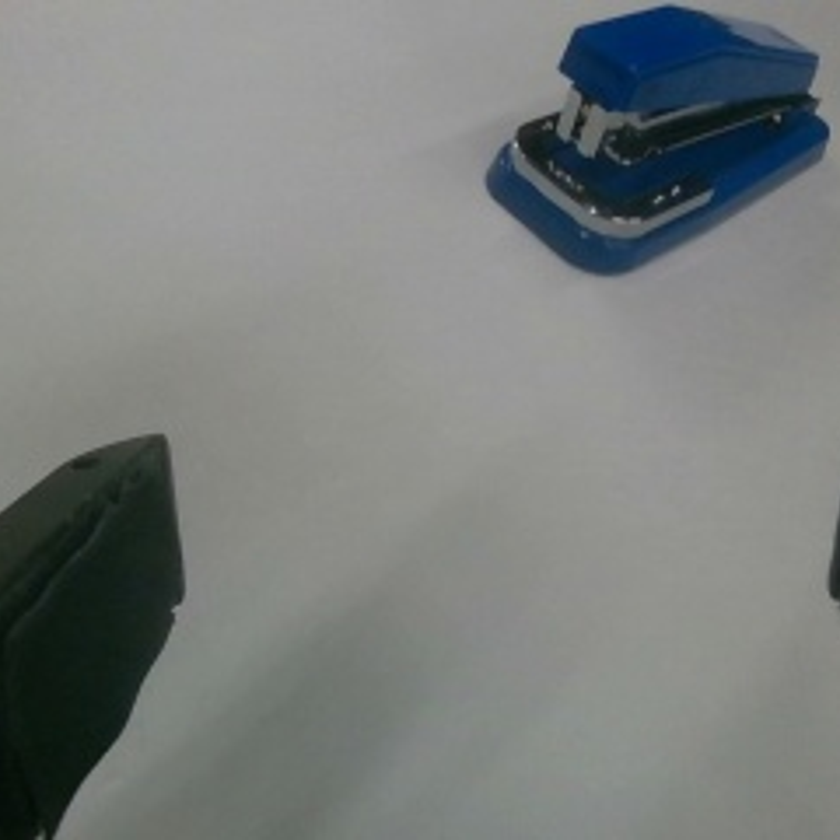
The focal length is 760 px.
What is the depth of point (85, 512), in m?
0.075
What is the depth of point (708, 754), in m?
0.148
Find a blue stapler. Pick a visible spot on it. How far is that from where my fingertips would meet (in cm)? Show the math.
Where the fingertips would meet: pixel (495, 470), depth ≈ 11.4 cm
Blue stapler: pixel (684, 131), depth ≈ 23.1 cm
Ahead = object depth - fingertip depth = 23.1 - 11.4 = 11.7 cm
Right of the fingertips ≈ 6.8 cm
Down from the fingertips ≈ -9.6 cm
Straight-line distance = √(ahead² + right² + down²) = √(11.7² + 6.8² + (-9.6)²) = 16.6 cm
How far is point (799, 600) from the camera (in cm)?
17.1
